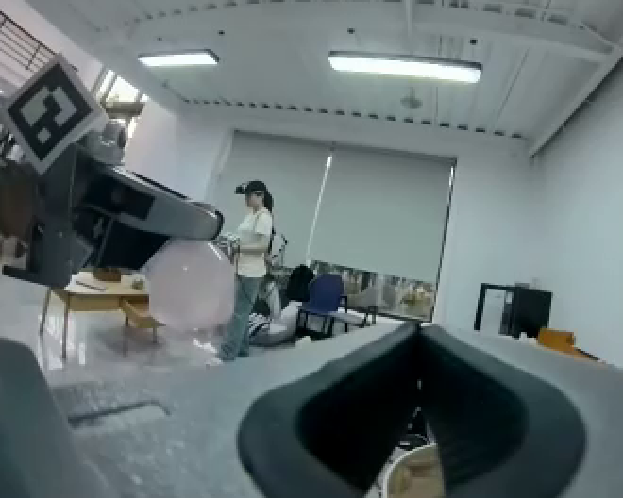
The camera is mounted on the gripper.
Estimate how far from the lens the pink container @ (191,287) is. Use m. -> around 0.26 metres
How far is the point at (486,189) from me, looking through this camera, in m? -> around 3.12 metres
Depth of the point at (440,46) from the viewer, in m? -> around 1.85 metres
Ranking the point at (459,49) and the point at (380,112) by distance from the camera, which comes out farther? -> the point at (380,112)
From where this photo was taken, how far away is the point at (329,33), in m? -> around 2.21 metres
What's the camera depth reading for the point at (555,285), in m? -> around 2.15 metres
